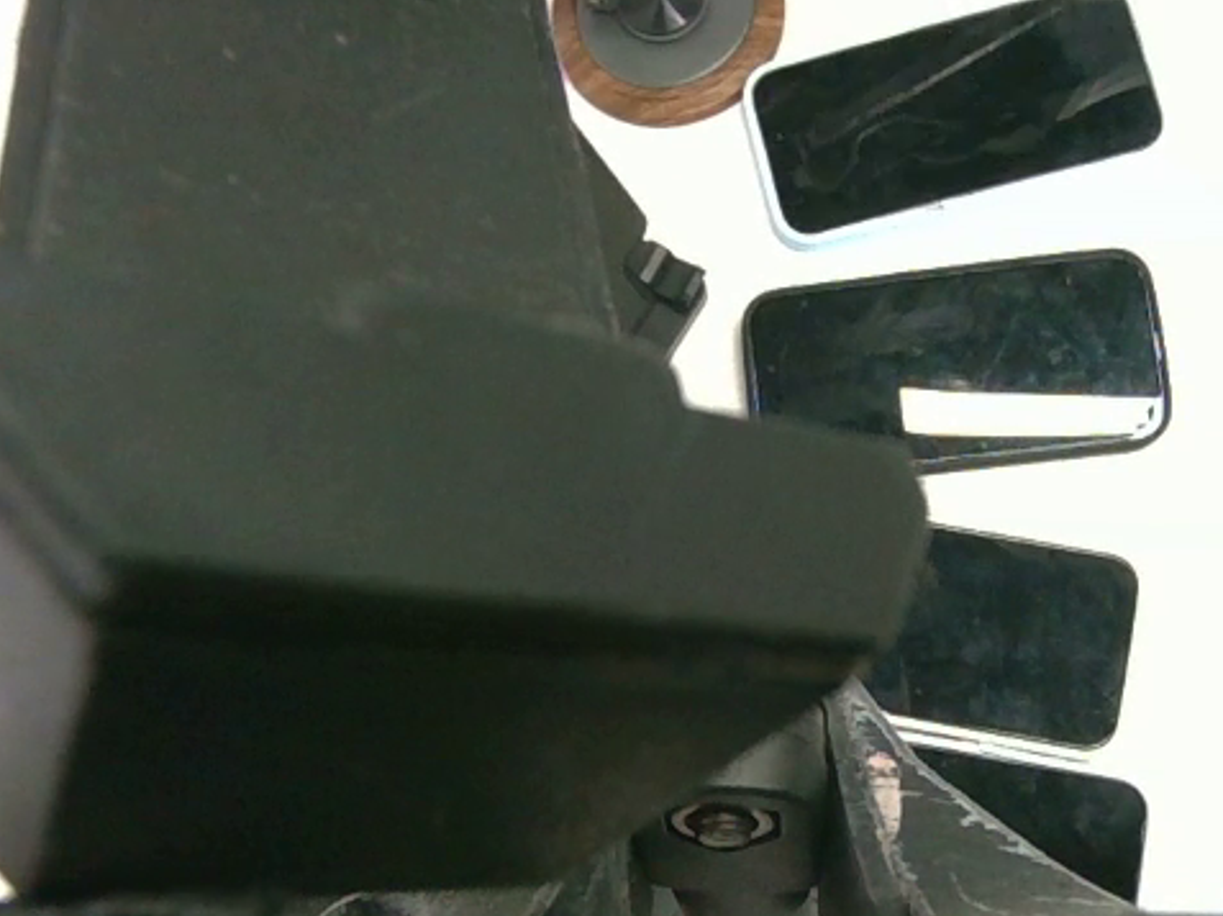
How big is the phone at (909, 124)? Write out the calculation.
Actual size ≈ 14.8 cm
Edges: (760, 163), (1144, 63)
Apparent size = sqrt((1144 - 760)^2 + (163 - 63)^2) = 397 px
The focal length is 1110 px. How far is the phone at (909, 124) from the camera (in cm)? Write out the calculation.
Distance from the camera = focal length * actual size / apparent size = 1110 * 14.8 / 397 = 41.4 cm
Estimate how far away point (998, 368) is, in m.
0.403
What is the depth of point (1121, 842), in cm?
37.7
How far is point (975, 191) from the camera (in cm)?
41.4
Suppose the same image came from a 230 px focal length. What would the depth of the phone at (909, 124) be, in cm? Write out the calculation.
Distance from the camera = focal length * actual size / apparent size = 230 * 14.8 / 397 = 8.6 cm
